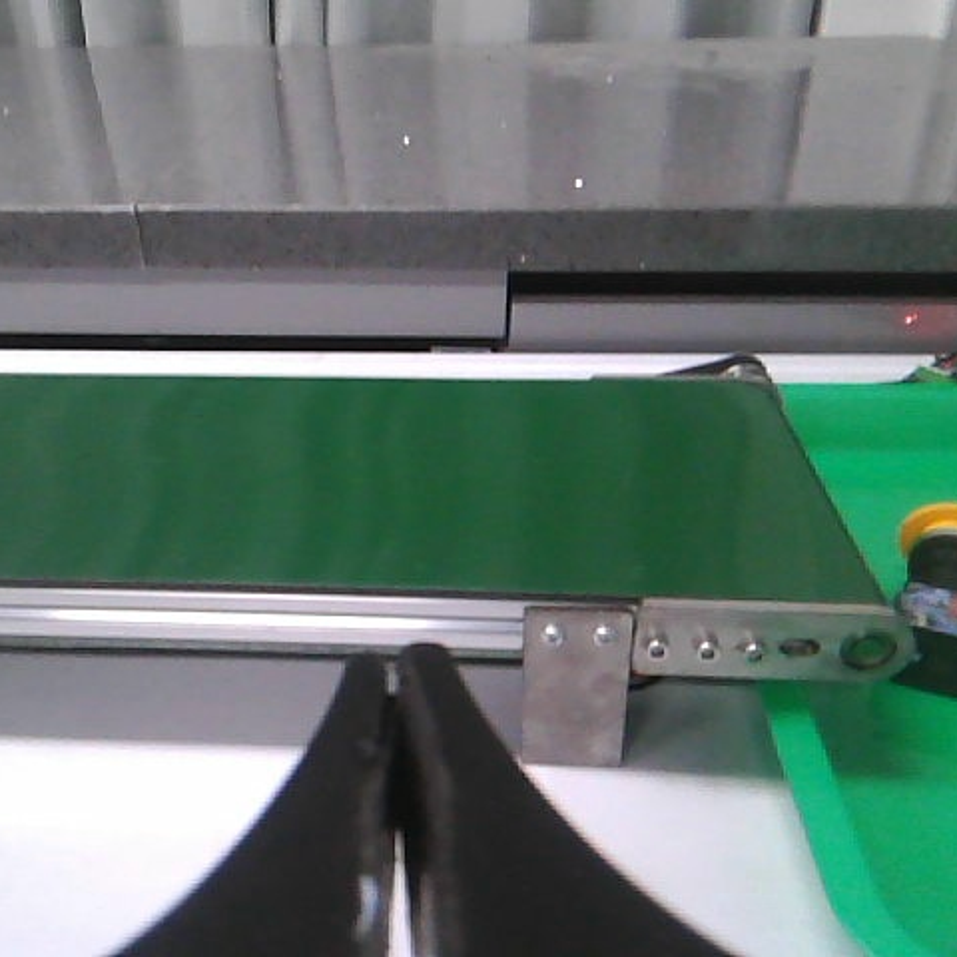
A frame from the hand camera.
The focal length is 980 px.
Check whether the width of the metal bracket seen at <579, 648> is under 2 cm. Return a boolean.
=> false
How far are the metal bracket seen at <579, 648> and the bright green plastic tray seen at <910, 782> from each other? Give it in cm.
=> 12.0
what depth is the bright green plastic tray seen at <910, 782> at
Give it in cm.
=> 32.2
